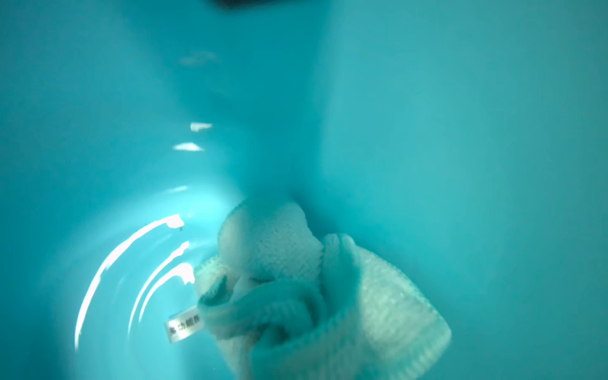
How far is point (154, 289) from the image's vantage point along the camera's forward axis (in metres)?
0.106

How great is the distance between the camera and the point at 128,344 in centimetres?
10.0

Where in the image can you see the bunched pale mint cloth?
[312,289]

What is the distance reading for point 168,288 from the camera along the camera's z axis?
0.353ft

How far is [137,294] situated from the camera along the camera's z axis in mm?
103

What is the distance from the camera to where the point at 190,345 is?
4.33 inches

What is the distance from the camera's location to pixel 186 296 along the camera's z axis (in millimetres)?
109

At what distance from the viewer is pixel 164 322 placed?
0.348 feet
